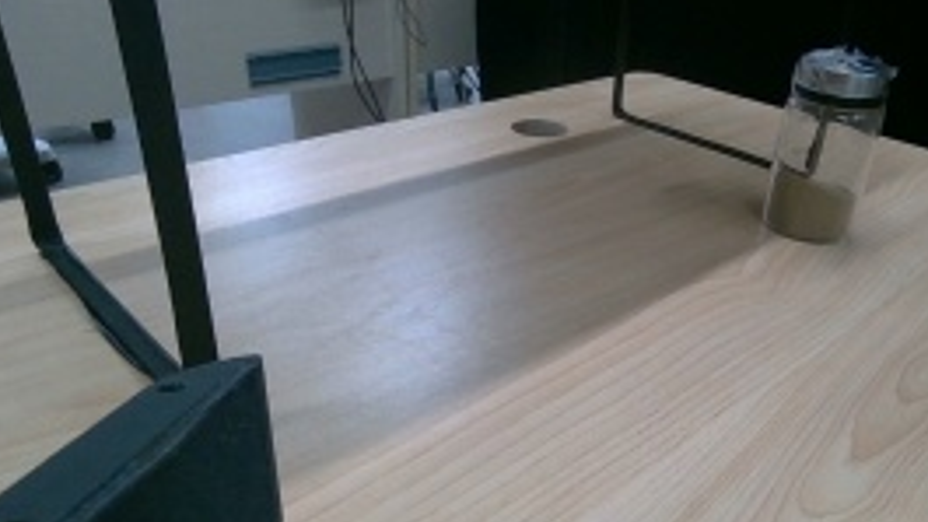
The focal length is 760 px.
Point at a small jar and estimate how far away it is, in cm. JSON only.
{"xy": [842, 78], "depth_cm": 45.7}
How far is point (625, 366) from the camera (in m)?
0.38
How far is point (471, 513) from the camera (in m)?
0.29
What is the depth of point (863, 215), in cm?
56.0
